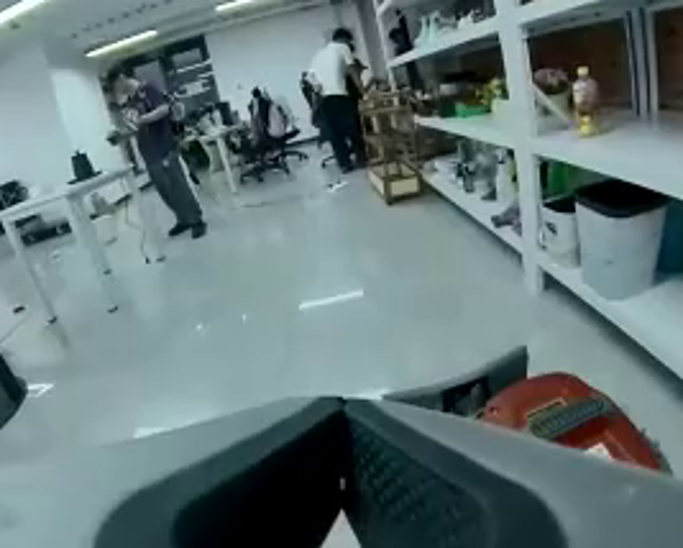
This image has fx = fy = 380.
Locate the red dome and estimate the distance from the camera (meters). (574, 426), 0.43 m
